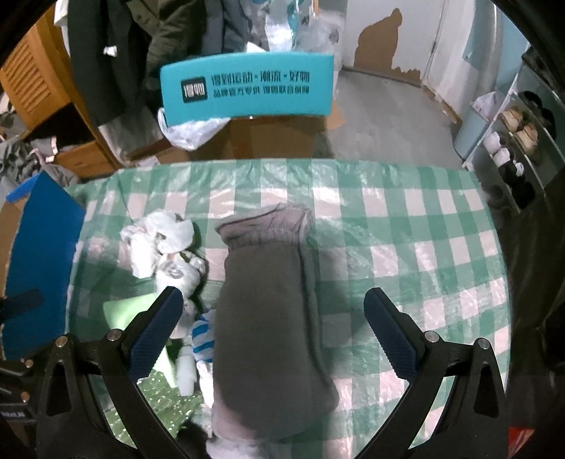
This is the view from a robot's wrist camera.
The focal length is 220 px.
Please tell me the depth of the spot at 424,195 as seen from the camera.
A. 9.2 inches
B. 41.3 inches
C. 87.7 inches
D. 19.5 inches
A. 9.2 inches

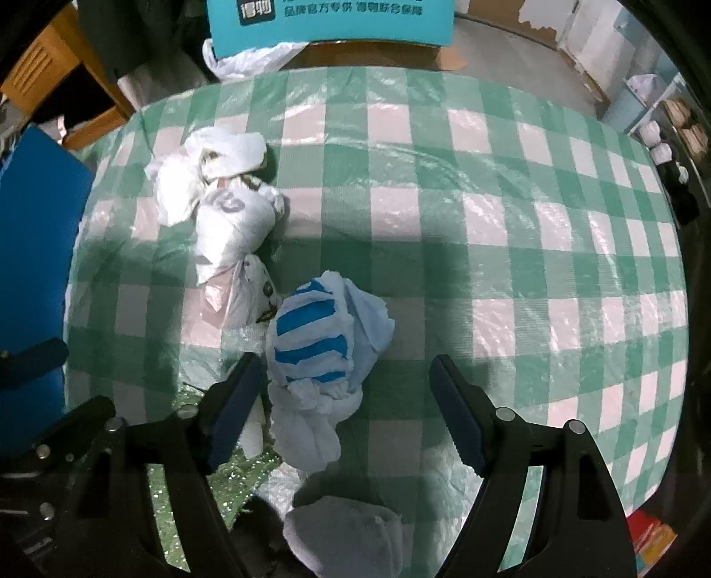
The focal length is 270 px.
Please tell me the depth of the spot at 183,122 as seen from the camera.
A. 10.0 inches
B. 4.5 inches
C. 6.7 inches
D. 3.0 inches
C. 6.7 inches

